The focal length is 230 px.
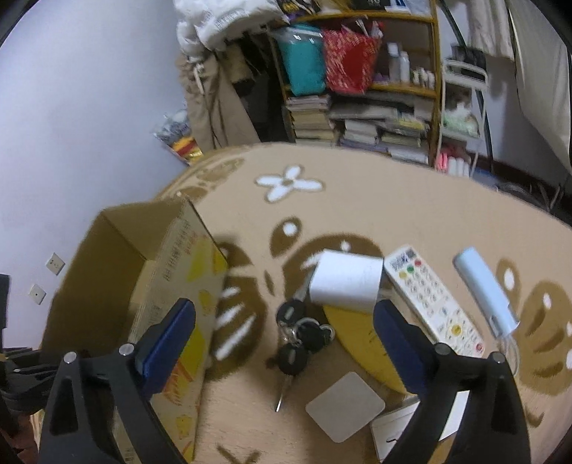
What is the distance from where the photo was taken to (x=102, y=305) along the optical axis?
199 millimetres

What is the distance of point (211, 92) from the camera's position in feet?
2.794

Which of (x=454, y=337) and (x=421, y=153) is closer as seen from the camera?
(x=454, y=337)

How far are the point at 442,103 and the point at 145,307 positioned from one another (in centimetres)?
100.8

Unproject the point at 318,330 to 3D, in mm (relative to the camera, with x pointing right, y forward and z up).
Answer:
(29, 191, -88)

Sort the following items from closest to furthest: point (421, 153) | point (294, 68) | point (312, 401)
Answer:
point (312, 401) → point (294, 68) → point (421, 153)

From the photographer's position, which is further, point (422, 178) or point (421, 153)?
point (421, 153)

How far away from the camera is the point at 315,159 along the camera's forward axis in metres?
0.391

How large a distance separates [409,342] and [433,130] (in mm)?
997

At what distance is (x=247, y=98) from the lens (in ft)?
3.208

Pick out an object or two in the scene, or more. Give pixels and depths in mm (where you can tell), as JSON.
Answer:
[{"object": "pale blue tube", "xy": [486, 291]}, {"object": "rug", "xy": [415, 213], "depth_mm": 267}, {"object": "yellow disc", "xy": [360, 342], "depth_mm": 179}, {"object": "white block", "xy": [346, 284], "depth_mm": 193}, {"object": "remote control", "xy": [433, 298], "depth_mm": 176}]

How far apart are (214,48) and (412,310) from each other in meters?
0.965

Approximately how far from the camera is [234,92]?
2.932ft

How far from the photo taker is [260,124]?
1.087 meters

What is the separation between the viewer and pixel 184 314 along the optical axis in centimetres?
9.3

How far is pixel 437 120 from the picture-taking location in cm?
68.9

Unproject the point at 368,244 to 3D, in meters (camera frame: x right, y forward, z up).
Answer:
(0.094, 0.249, -0.014)

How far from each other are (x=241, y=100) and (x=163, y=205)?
3.151 feet
